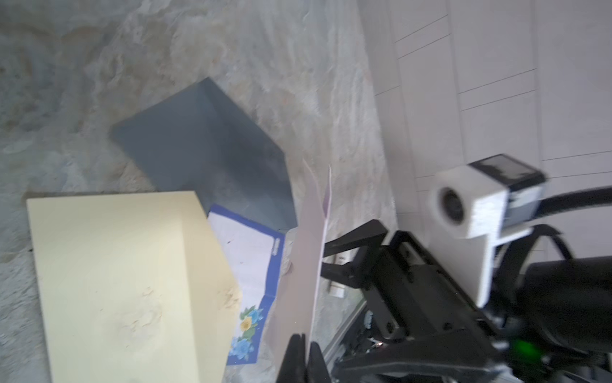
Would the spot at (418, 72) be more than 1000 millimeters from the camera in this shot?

no

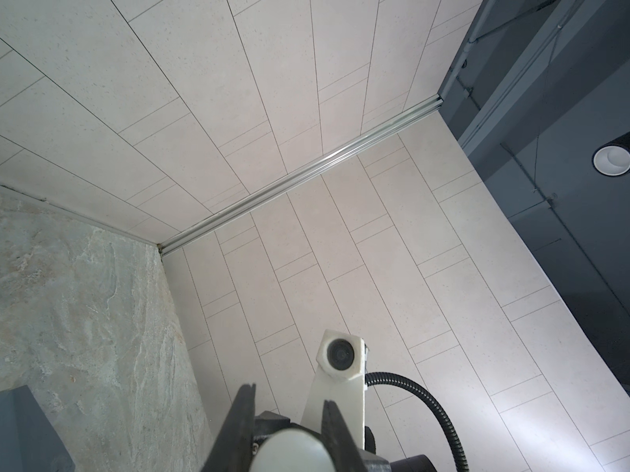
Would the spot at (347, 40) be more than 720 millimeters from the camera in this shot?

no

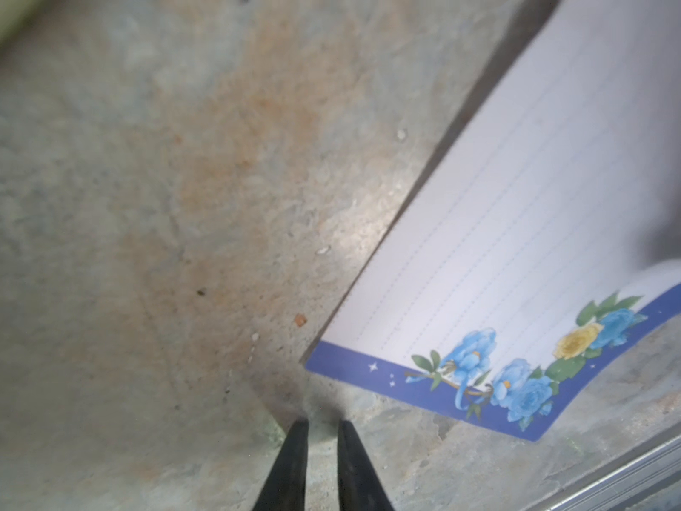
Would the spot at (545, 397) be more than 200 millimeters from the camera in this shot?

no

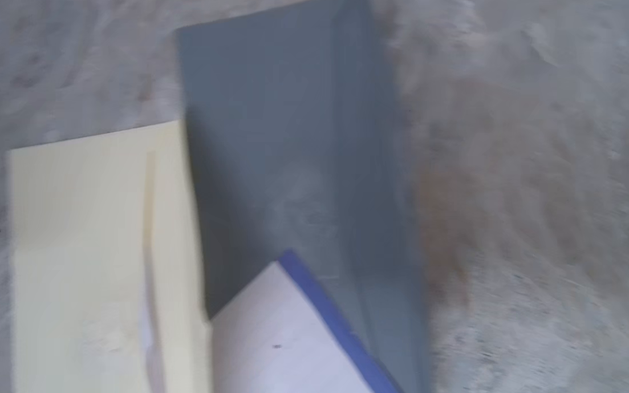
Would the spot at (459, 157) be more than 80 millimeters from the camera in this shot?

yes

